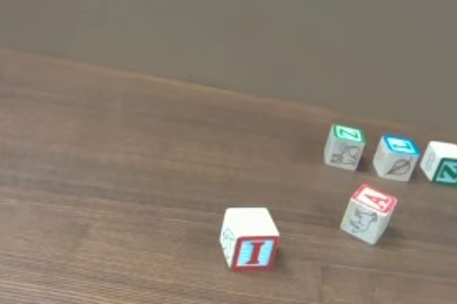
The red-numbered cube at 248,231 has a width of 0.040 m.
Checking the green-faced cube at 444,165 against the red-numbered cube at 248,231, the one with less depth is the red-numbered cube.
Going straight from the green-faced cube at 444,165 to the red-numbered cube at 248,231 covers 0.252 m.
